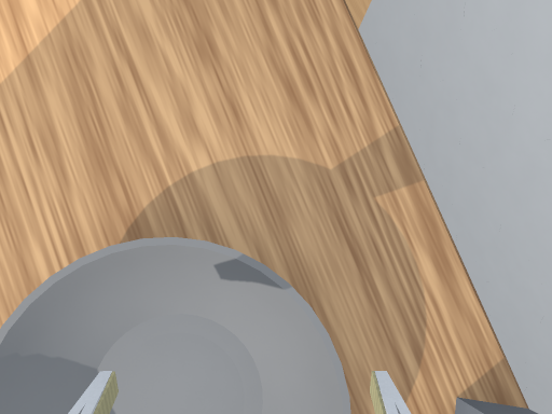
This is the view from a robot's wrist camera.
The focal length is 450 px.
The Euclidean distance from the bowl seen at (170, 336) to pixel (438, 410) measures 129 millimetres.
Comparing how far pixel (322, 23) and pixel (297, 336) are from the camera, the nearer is pixel (297, 336).
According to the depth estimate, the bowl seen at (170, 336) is 206 millimetres from the camera.
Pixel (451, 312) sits 219 millimetres from the camera.
